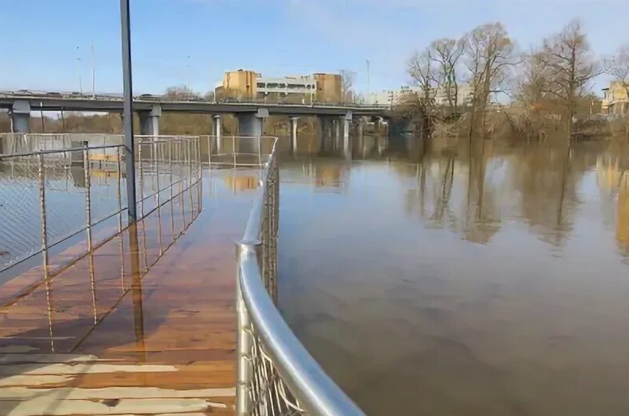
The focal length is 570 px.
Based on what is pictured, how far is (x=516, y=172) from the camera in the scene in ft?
72.1

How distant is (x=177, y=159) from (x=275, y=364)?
12.5m

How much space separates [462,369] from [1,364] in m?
3.19

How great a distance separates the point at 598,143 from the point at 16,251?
51274 mm

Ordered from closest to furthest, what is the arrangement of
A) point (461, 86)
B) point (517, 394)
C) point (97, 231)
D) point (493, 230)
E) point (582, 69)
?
point (517, 394) → point (97, 231) → point (493, 230) → point (582, 69) → point (461, 86)

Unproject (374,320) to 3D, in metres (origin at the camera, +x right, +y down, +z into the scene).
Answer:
(0.57, 1.07, 5.38)

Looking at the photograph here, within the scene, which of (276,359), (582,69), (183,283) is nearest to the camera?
(276,359)

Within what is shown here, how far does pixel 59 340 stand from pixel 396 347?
8.63 feet

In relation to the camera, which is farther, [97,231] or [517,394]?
[97,231]

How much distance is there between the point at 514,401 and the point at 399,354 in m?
0.98

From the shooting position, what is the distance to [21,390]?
2825 millimetres

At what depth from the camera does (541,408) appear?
12.9 feet

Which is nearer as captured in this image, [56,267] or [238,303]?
[238,303]

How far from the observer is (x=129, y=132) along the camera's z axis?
7.53 m

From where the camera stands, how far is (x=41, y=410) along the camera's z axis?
2.63 m

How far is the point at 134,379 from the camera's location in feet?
9.78

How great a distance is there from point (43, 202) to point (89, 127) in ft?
190

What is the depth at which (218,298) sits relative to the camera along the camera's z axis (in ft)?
14.7

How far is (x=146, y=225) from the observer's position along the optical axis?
7.68 m

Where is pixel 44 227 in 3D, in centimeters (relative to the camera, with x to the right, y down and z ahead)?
(-232, 17, 487)

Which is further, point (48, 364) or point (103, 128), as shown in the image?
point (103, 128)

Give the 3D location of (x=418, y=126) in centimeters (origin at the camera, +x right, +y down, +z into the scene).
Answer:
(1230, -959, 6678)

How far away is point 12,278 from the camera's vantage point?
5.23m
